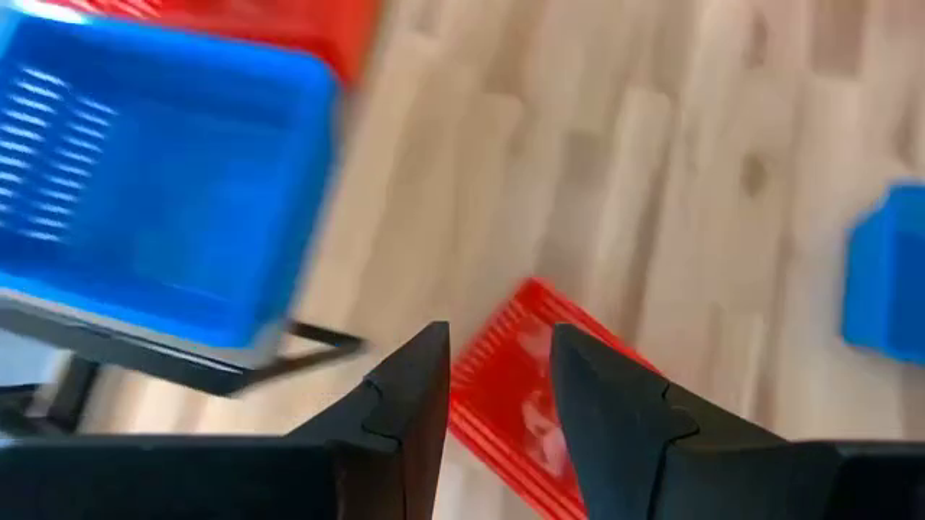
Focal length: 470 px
**Question:** Keeping the blue basket at (165,123) where it is, which way must the red basket at (506,426) be moved to reach it, right or left?
**Answer:** Left

**Question:** Hey, in this wrist-cam shot, is the red basket at (506,426) down or up from the blue basket at (165,123)?
**Answer:** Down

